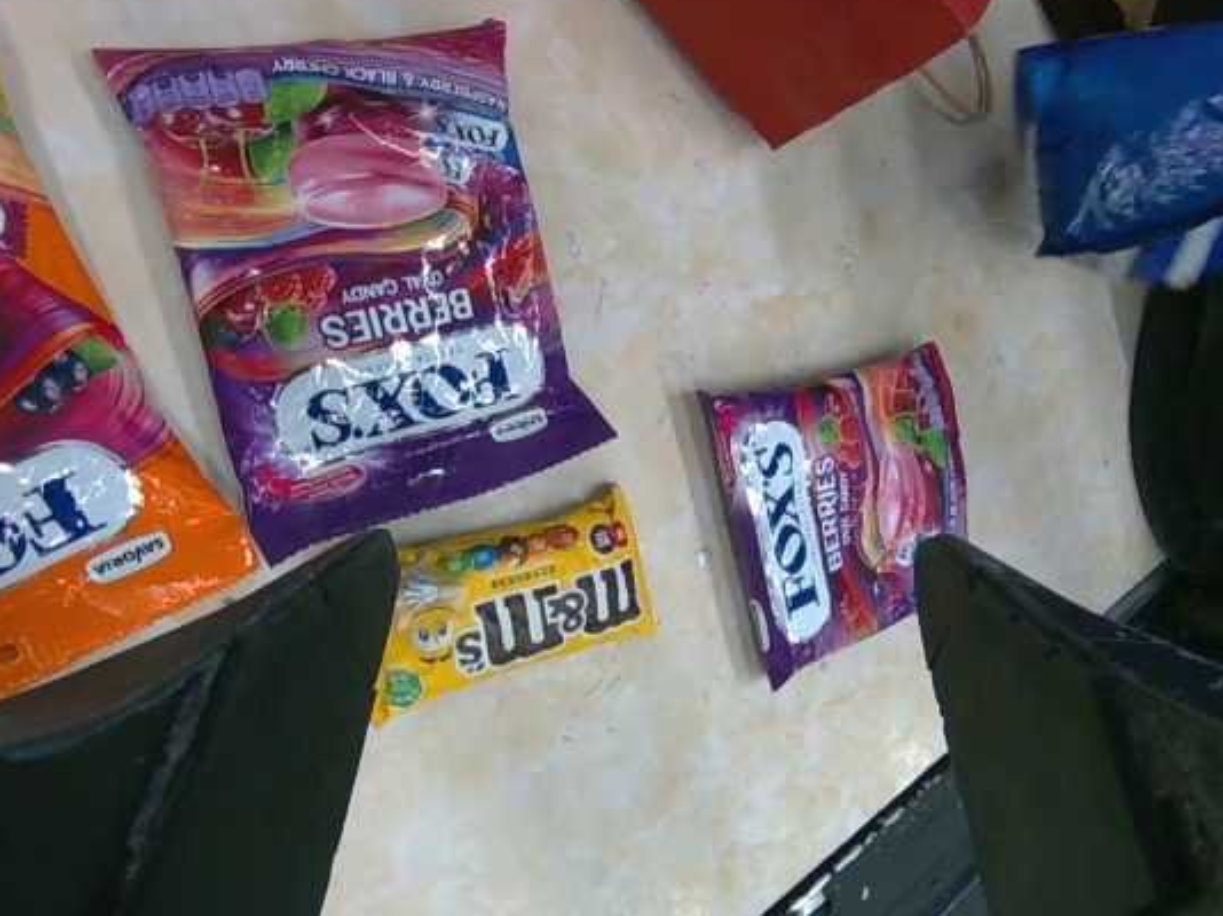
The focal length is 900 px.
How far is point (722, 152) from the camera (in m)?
0.413
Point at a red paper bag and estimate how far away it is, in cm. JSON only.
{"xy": [805, 1], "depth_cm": 32.9}
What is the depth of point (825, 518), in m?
0.406
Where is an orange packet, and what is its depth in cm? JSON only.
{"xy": [67, 523], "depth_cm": 25.4}
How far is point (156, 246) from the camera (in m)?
0.289
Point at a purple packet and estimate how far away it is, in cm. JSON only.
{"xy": [346, 195], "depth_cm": 29.7}
